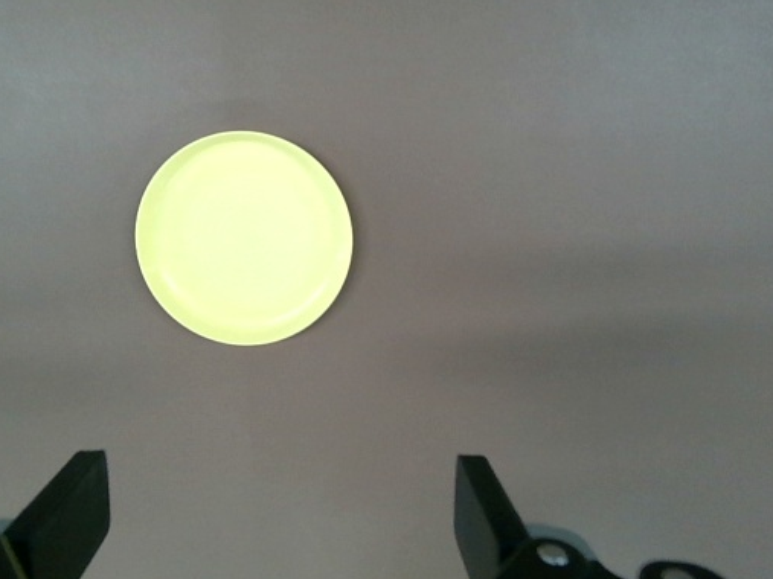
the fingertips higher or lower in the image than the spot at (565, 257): lower
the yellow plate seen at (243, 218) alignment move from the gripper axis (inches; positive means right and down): [-2, -2]
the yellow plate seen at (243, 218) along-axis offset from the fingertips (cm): 36
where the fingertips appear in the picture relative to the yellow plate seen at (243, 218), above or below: below
